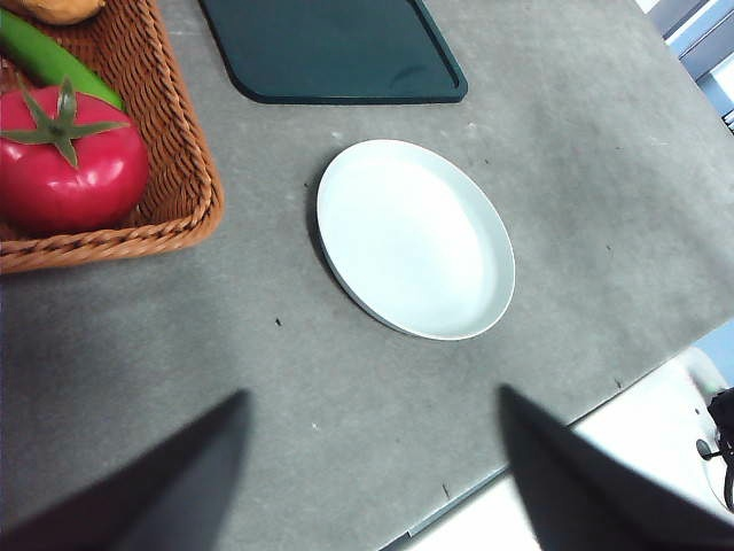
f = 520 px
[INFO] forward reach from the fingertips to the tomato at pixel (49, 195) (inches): 5.6
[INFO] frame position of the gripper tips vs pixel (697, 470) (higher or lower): higher
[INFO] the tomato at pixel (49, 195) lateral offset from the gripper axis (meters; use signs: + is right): -0.157
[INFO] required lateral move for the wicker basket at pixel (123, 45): left
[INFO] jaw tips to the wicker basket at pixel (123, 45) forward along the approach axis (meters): 0.271
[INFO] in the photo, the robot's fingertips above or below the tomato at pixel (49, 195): below
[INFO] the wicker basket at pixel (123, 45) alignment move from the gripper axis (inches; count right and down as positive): -6.6, -3.7
